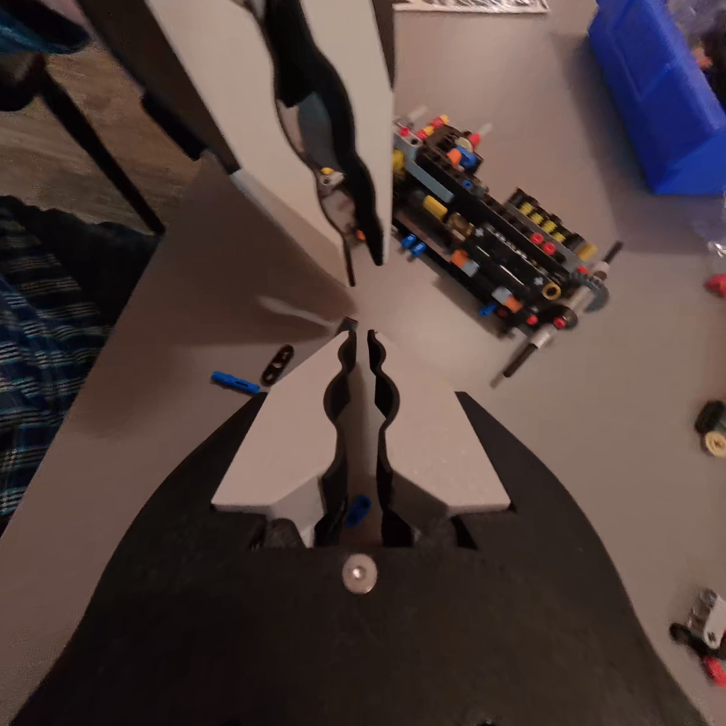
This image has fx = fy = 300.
### Could you estimate how far the blue pin at pixel (235, 383) is from the camera?
roughly 15.5 cm

### Which is the far one, the blue bin at pixel (664, 102) or the short black link at pixel (278, 364)?
the blue bin

### I want to know how far point (19, 498) is from the camera.
roughly 14.5 cm

### How far is the blue bin at pixel (664, 102) from the blue pin at pixel (235, 383)?
roughly 31.9 cm

### what's the real distance point (399, 372) to the short black link at pixel (278, 364)
roughly 8.3 cm

### Please report the distance between the lens and point (624, 231).
roughly 21.4 cm

